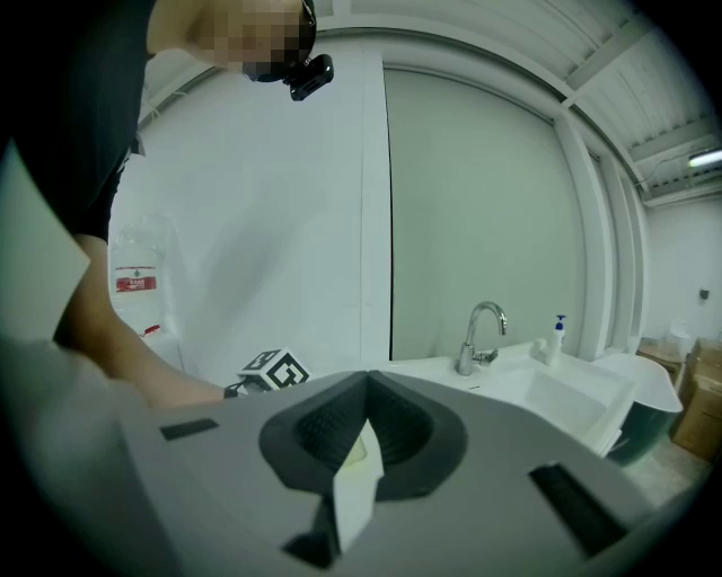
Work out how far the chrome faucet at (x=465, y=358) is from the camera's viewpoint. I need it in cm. I'd say 50.2 centimetres.
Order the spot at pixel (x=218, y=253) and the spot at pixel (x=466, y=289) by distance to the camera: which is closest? The spot at pixel (x=218, y=253) is nearer.
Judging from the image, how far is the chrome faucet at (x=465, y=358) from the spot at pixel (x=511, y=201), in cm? That's roughly 87.3 centimetres.
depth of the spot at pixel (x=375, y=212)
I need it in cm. 53.9 centimetres, roughly.
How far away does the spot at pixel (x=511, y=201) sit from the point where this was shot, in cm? Looks like 70.0 centimetres.
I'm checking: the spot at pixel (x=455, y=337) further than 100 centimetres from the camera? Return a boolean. False
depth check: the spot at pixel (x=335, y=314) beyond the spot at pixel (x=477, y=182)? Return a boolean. False
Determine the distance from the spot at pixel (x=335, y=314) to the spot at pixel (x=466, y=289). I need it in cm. Approximately 58.5 centimetres.
